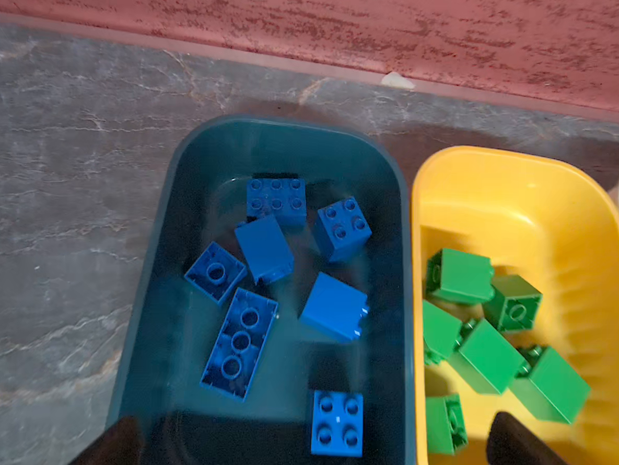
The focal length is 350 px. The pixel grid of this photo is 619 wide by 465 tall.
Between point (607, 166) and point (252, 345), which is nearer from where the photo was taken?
point (252, 345)

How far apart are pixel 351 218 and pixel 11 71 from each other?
13.18 inches

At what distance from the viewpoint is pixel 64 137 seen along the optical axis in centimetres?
30.9

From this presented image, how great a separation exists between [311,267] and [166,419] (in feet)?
0.468

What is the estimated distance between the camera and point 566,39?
33.7 centimetres

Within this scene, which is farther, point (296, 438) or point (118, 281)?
point (118, 281)

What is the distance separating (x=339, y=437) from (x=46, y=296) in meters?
0.229

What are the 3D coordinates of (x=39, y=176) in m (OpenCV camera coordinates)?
(-0.223, -0.044, 0.294)

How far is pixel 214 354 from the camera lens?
0.241 m

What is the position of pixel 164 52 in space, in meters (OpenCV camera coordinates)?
(-0.144, -0.167, 0.351)

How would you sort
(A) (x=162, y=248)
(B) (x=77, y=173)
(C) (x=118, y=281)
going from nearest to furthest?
1. (A) (x=162, y=248)
2. (C) (x=118, y=281)
3. (B) (x=77, y=173)

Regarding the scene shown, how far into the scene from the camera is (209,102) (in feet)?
1.104

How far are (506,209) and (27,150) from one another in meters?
0.419

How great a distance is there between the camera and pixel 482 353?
247 millimetres

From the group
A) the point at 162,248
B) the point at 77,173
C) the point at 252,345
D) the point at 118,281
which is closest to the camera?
the point at 162,248

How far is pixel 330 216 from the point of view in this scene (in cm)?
26.4

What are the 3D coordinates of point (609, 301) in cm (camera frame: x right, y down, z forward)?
(22.3, 4.8, 25.8)

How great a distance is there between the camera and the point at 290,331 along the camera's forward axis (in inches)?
10.64

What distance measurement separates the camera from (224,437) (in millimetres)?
242

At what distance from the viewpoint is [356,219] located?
262mm

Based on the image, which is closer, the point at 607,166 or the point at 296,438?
the point at 296,438

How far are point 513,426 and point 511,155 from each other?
237 millimetres

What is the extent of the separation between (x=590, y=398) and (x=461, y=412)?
102 mm
